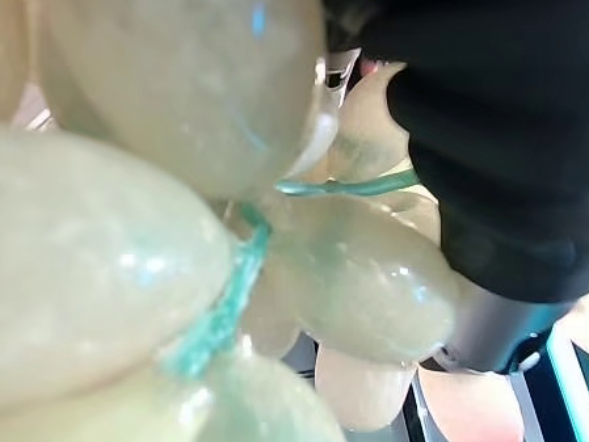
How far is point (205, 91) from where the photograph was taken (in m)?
0.060

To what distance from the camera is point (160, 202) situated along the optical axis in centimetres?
6.0

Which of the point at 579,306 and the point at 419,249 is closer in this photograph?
the point at 419,249

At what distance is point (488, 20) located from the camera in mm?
46

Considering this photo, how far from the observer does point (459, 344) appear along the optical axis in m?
0.080

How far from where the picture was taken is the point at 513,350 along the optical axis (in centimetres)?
8.0

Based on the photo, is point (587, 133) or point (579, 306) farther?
point (579, 306)

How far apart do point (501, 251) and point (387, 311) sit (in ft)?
0.068

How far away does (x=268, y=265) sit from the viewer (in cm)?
7.4

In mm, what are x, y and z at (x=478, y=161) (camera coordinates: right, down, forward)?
(25, -8, 58)

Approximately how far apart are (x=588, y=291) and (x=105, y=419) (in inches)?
3.04

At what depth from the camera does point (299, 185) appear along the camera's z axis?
0.090m

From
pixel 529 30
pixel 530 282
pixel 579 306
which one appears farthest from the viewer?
pixel 579 306

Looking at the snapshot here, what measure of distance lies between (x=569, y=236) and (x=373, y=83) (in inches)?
2.00

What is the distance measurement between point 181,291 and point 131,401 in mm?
17

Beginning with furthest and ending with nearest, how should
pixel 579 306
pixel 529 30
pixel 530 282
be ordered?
pixel 579 306 > pixel 530 282 > pixel 529 30

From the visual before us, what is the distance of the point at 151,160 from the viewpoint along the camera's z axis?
0.208 ft

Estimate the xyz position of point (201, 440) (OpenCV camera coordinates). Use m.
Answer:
(-0.015, 0.034, 0.061)

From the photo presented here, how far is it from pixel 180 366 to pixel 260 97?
4.3 cm

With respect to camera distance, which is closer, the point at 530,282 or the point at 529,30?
the point at 529,30

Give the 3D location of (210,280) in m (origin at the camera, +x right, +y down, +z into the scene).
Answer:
(-0.014, 0.010, 0.065)

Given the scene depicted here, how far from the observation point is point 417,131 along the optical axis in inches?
2.47
